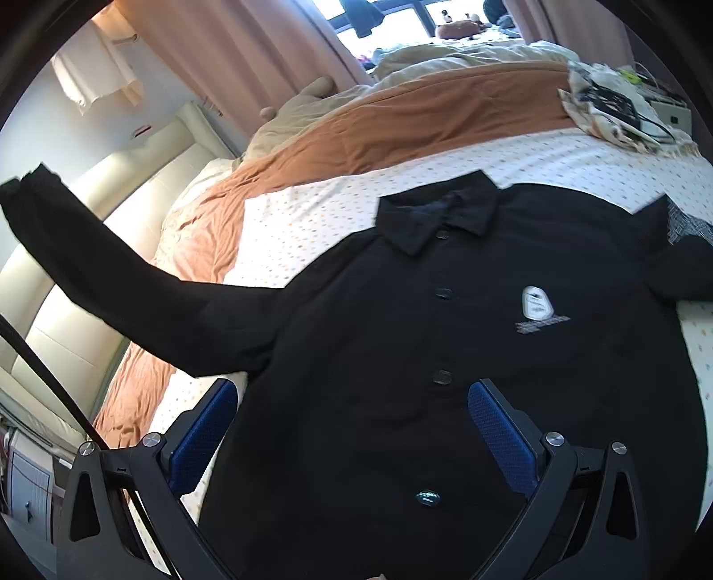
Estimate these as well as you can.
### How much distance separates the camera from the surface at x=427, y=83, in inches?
That's 20.9 inches.

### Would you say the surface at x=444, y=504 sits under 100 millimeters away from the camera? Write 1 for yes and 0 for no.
0

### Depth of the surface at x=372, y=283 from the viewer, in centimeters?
I'd estimate 37.3 centimeters.

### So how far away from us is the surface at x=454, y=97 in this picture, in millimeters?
It's 513 millimeters away.

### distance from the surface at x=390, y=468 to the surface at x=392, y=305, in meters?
Approximately 0.187 meters.

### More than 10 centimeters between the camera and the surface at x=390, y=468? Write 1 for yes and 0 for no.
1

